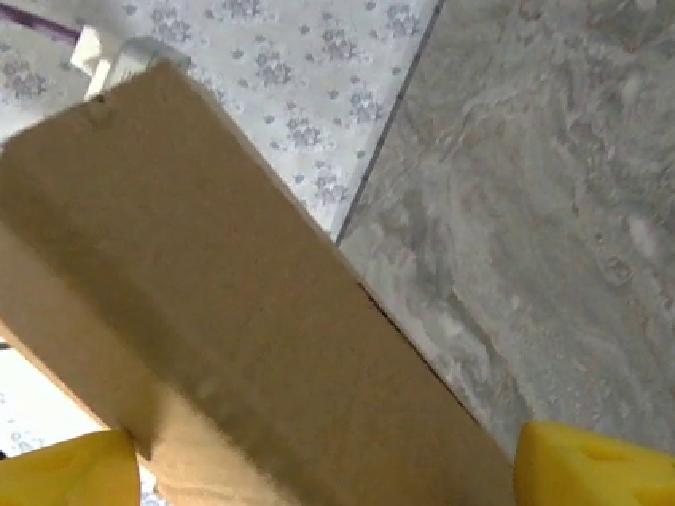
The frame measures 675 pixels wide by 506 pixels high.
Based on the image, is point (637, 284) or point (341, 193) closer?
point (637, 284)

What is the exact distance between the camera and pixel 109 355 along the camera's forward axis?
0.08 m

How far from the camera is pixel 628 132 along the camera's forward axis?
1.363 feet

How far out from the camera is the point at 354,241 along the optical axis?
0.78 m

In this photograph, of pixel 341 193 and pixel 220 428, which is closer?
pixel 220 428

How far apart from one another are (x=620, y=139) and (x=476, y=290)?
165 millimetres

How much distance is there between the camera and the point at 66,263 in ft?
0.23

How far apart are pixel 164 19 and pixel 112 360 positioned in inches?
27.32

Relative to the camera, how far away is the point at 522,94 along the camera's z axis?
0.54 metres

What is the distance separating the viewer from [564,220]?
44.8cm

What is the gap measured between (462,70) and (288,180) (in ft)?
0.88

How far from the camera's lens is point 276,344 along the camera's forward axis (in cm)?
8.6

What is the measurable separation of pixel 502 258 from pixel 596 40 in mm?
182

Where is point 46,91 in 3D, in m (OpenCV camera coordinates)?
(-0.328, -0.182, 0.681)

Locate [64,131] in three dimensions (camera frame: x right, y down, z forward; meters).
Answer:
(-0.032, -0.014, 0.072)

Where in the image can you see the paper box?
(239,363)

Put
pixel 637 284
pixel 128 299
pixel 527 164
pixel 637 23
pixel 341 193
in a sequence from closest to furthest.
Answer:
pixel 128 299 < pixel 637 284 < pixel 637 23 < pixel 527 164 < pixel 341 193

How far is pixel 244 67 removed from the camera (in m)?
0.73
